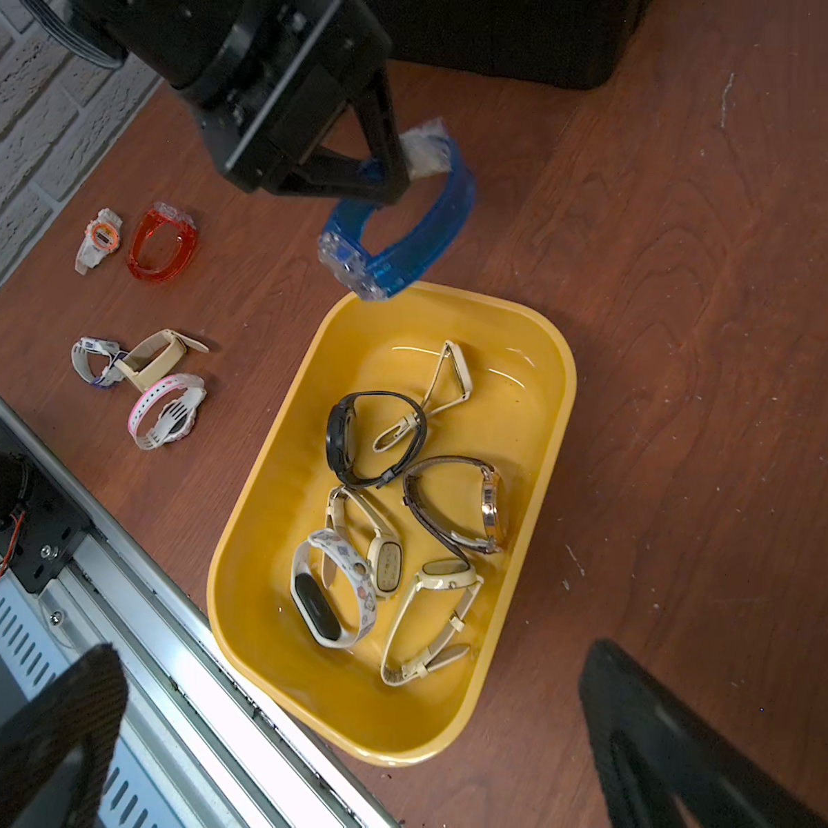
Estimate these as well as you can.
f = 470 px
To get the tool pointing straight at the blue watch at 421,230, which way do I go and by how much? (Unit: millimeters) A rough figure will do. Digits only. Use signs: + is right and down. [29, -60]
What's the along-axis gap between the gripper tips and the black watch at 343,436? (Unit: millimeters) A rough figure will do. Digits only. 205
How far must the jaws travel forward to reach the level of the storage box at 564,373? (Unit: millimeters) A rough figure will do. Digits only. 181
how far is the storage box at 564,373 off the gripper centerline, left or right? (Unit: millimeters) A rough figure will do. Digits only. Use signs: + is right. 116
Does the black watch at 343,436 sit on the left-hand side of the gripper in this picture? Write 1 for yes and 0 for no. 1
what's the forward distance to the blue watch at 421,230 from the fingertips along the gripper's axis
(Unit: millimeters) A rough figure will do. Digits only. 168
